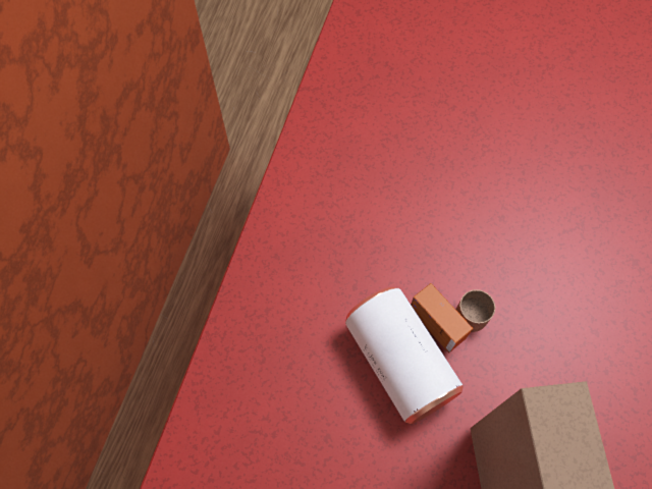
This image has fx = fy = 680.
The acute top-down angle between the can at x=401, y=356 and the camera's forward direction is 30 degrees.
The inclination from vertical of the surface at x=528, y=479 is 0 degrees.
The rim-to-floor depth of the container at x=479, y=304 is 1.0 in.
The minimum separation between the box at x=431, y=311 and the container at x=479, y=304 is 0.2 in.
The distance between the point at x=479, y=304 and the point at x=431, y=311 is 2.7 in.
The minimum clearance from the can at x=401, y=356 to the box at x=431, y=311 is 0.3 in.
